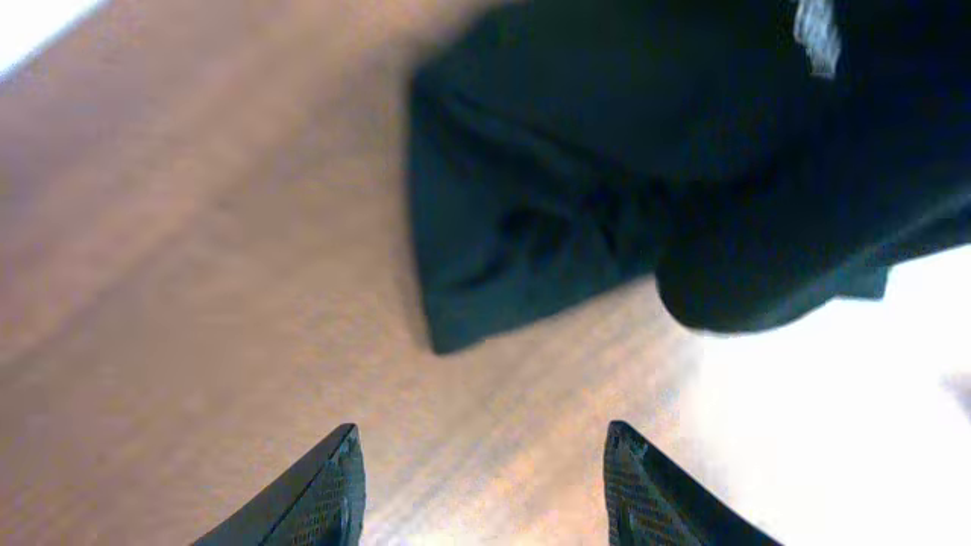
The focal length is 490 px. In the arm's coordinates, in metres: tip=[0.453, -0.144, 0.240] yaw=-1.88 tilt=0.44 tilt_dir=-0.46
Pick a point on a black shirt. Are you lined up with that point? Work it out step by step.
Black shirt: at (609, 181)
Where the gripper would land: (460, 315)
Offset right in the picture ~ 0.105 m
Offset up in the picture ~ 0.095 m
Picture right, in the arm's axes = (cos(yaw), sin(yaw)) = (cos(-1.88), sin(-1.88)) = (-0.304, -0.953)
Picture up, in the arm's axes = (-sin(yaw), cos(yaw)) = (0.953, -0.304)
Move = offset right * picture right + offset up * picture up = 0.105 * (-0.304, -0.953) + 0.095 * (0.953, -0.304) = (0.059, -0.129) m
Target = tip + move = (0.453, -0.144) + (0.059, -0.129) = (0.512, -0.273) m
Distance to move = sqrt(0.059**2 + (-0.129)**2) = 0.142 m
Lined up (within 0.02 m)? 0.142 >= 0.02, so no
